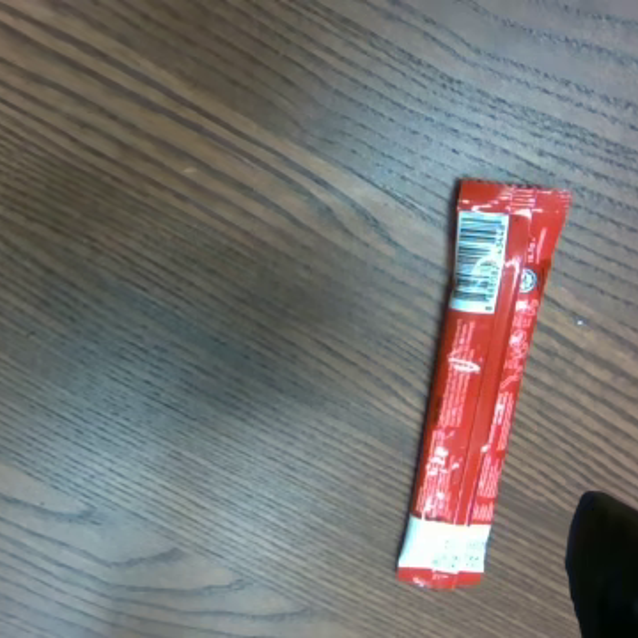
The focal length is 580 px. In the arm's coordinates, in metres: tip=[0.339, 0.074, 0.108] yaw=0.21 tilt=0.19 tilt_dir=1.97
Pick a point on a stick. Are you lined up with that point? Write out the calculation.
Stick: pixel (482, 380)
Going straight down, the gripper lands at: (266, 325)
Offset right in the image ≈ 0.076 m
Offset up in the image ≈ -0.016 m
Image right, in the arm's axes = (cos(yaw), sin(yaw)) = (cos(0.21), sin(0.21)) = (0.978, 0.208)
Image up, in the arm's axes = (-sin(yaw), cos(yaw)) = (-0.208, 0.978)
Move = offset right * image right + offset up * image up = 0.076 * (0.978, 0.208) + (-0.016) * (-0.208, 0.978) = (0.078, 0.000) m
New position = tip + move = (0.339, 0.074) + (0.078, 0.000) = (0.417, 0.074) m
Length of the move = sqrt(0.078^2 + 0.000^2) = 0.078 m
Lined up (within 0.02 m)? 0.078 >= 0.02, so no
